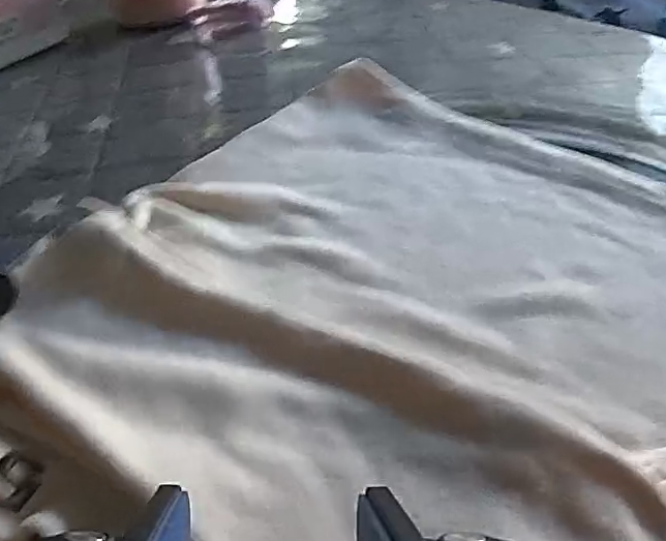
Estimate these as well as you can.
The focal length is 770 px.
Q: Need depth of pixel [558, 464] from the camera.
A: Measured from the camera, pixel [558, 464] is 0.193 metres away.
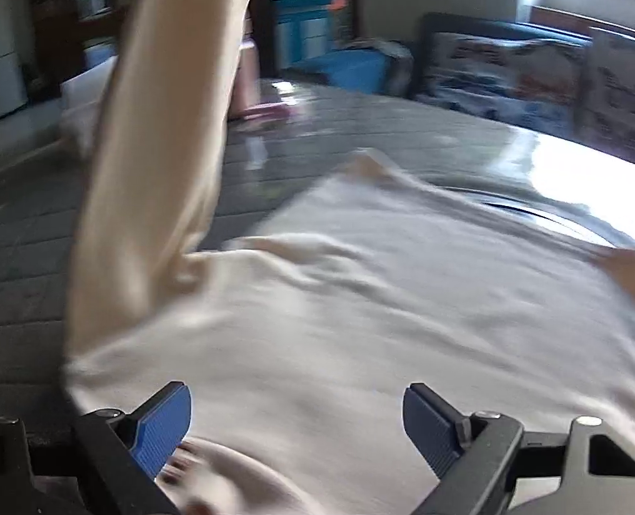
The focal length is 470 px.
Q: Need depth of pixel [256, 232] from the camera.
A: Measured from the camera, pixel [256, 232] is 0.336 metres away.
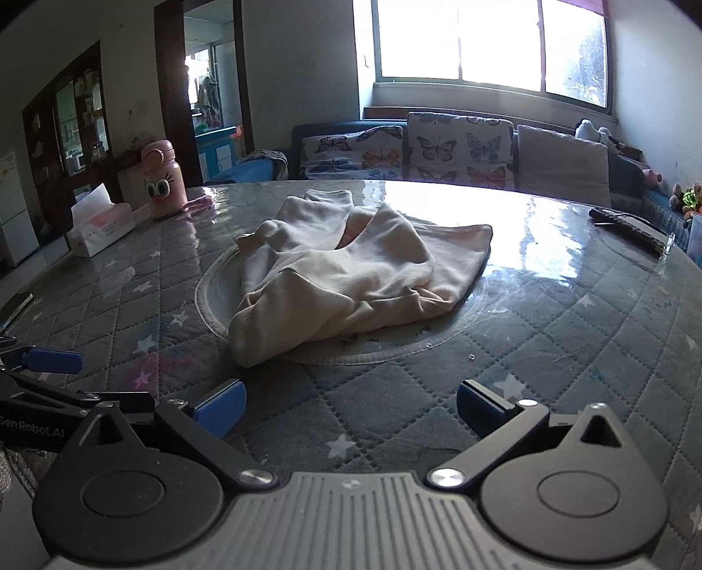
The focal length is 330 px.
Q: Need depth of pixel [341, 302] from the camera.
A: Measured from the camera, pixel [341, 302] is 0.234 metres away.
